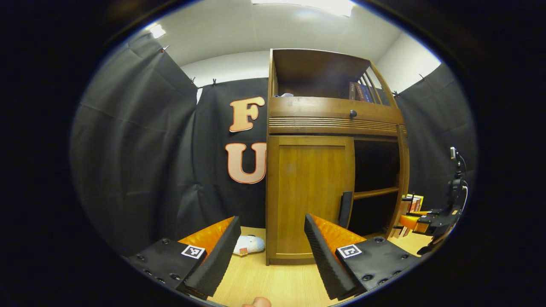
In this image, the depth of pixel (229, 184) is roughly 96.3 cm.
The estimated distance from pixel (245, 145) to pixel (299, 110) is 60.7 cm.
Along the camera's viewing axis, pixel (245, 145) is 95.9 cm out.
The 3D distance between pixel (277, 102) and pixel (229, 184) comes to 76.9 cm.
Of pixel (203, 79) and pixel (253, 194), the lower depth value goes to pixel (253, 194).
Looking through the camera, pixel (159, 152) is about 61.1 cm away.
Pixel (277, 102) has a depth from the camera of 44.6 cm.
